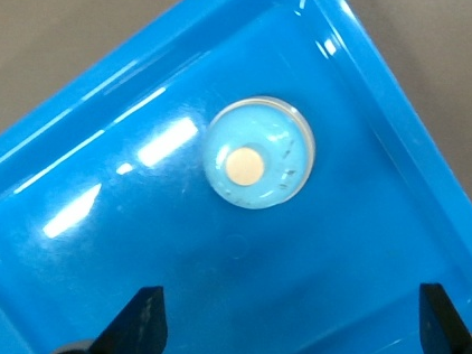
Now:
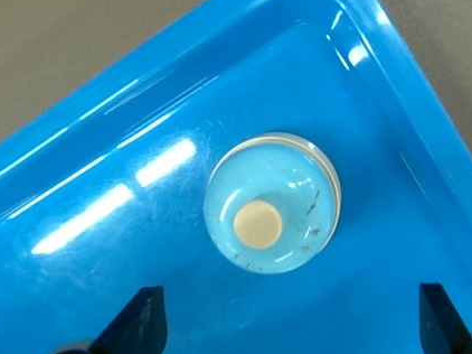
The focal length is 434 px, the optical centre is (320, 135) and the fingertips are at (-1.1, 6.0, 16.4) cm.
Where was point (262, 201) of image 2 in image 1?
[248, 148]
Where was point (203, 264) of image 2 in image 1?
[202, 217]
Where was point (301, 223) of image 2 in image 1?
[279, 165]
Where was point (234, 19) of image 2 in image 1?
[220, 3]
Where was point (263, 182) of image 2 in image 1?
[249, 134]
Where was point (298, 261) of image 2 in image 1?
[278, 197]
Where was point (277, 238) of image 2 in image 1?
[261, 177]
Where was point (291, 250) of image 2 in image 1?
[272, 187]
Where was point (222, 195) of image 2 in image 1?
[216, 145]
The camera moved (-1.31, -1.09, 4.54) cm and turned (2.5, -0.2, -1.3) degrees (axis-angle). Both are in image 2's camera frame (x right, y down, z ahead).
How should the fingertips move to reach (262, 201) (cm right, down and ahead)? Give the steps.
Same point in image 1: (248, 148)
Lens distortion: small
Without the rotation = (248, 148) rotated by (-2.5, 0.2, 1.3) degrees = (249, 165)
Shift in y = 165 - 201 = -36 px
Pixels from centre = 165 - 135 = 30 px
Depth = (focal length * move down - pixels from centre * move ahead) / shift = (434 * (-1.09) - 30 * 4.54) / (-36) = (-473.06 - 136.2) / (-36) = -609.26 / (-36) = 16.9 cm
Right of the camera = (x - centre x) * depth / focal length = (262 - 320) * 16.9 / 434 = -2.3 cm
Down from the camera = (y - centre y) * depth / focal length = (201 - 135) * 16.9 / 434 = 2.6 cm
Offset = (right, down, depth) - fingertips = (-2.3, 2.6, 16.9) - (-1.1, 6.0, 16.4) = (-1.2, -3.4, 0.5) cm
Would closing now pinch that exact spot? no
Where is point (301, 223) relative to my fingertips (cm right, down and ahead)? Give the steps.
Same point in image 1: (279, 165)
Lens distortion: small
Without the rotation = (279, 165) rotated by (-2.5, 0.2, 1.3) degrees = (279, 183)
Shift in y = 183 - 223 = -40 px
Pixels from centre = 183 - 135 = 48 px
Depth = (focal length * move down - pixels from centre * move ahead) / shift = (434 * (-1.09) - 48 * 4.54) / (-40) = (-473.06 - 217.92) / (-40) = -690.98 / (-40) = 17.3 cm
Right of the camera = (x - centre x) * depth / focal length = (301 - 320) * 17.3 / 434 = -0.8 cm
Down from the camera = (y - centre y) * depth / focal length = (223 - 135) * 17.3 / 434 = 3.5 cm
Offset = (right, down, depth) - fingertips = (-0.8, 3.5, 17.3) - (-1.1, 6.0, 16.4) = (0.3, -2.5, 0.9) cm
Would closing now pinch that exact spot? no
